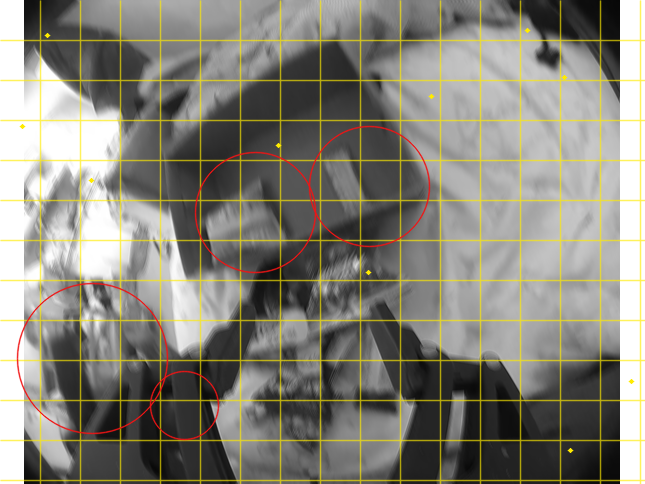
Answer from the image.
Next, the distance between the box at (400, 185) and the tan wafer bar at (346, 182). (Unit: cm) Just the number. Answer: 6.4
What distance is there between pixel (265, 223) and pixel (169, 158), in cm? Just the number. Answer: 17.9
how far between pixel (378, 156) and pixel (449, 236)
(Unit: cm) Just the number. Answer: 12.4
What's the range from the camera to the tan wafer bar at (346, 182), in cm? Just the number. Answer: 25.9
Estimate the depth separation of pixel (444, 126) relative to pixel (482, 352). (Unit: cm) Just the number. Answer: 7.5
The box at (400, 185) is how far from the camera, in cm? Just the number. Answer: 23.8
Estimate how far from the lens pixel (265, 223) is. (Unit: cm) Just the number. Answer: 27.8
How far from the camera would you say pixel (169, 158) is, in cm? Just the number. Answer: 26.8
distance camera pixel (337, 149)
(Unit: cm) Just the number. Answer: 26.8
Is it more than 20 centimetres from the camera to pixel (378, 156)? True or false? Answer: True
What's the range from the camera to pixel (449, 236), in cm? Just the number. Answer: 19.3
